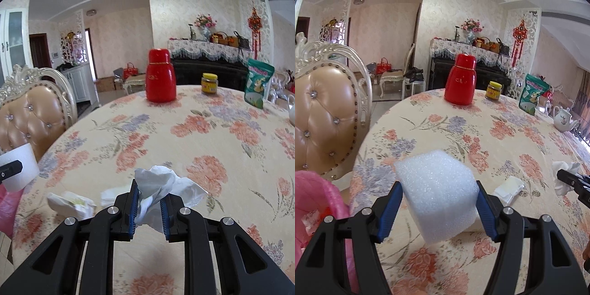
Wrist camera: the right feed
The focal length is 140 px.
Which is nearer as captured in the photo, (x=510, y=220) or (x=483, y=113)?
(x=510, y=220)

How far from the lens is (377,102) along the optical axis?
2.355 meters

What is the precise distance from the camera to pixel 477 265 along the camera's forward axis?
0.152m

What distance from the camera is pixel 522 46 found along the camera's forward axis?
1.757 metres

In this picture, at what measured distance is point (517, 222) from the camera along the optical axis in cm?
6.2

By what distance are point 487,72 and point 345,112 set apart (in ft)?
7.958

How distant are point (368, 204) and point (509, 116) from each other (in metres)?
0.687

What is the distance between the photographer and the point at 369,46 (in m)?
2.601

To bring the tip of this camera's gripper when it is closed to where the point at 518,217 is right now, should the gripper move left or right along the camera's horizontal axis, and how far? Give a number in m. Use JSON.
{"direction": "right", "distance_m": 0.050}

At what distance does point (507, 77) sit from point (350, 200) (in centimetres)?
292.7

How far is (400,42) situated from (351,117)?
3633 mm

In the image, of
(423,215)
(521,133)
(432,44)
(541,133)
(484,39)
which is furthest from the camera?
(484,39)

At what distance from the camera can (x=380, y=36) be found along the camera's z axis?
8.290 ft

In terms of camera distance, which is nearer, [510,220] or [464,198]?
[510,220]

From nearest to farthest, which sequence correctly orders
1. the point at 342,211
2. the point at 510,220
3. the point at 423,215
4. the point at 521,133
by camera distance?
the point at 510,220
the point at 423,215
the point at 342,211
the point at 521,133

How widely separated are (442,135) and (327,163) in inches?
17.41

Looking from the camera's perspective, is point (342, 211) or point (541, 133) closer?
point (342, 211)

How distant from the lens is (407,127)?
1.333 feet

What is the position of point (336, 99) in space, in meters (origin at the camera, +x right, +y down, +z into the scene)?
(-0.339, -0.156, 0.338)

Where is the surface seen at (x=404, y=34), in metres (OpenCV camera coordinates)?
(-0.956, -2.948, 2.645)

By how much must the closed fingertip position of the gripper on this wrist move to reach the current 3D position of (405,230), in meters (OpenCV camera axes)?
(-0.052, 0.094, 0.056)

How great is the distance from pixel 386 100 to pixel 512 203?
275.4cm

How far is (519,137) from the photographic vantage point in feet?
1.585

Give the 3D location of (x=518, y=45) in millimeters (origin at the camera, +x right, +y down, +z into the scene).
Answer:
(1452, -1929, 1830)

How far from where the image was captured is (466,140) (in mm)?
402

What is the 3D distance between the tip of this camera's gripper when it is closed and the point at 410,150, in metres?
0.216

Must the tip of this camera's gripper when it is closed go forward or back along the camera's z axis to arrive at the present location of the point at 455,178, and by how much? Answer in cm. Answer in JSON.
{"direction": "back", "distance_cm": 3.1}
